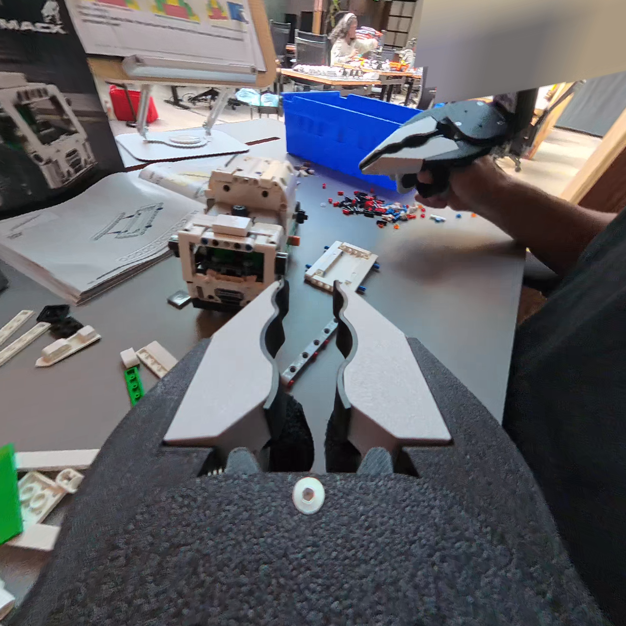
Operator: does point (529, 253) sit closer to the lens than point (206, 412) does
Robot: no
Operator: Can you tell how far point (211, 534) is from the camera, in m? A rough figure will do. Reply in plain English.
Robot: It's 0.04 metres away.
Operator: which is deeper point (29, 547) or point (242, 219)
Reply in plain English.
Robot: Looks like point (242, 219).
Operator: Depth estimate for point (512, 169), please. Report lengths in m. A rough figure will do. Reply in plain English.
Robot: Point (512, 169) sits about 3.56 metres away.
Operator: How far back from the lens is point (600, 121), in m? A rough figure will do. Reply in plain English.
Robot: It's 4.62 metres away.
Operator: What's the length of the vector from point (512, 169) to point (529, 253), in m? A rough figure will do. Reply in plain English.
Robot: It's about 4.29 metres.
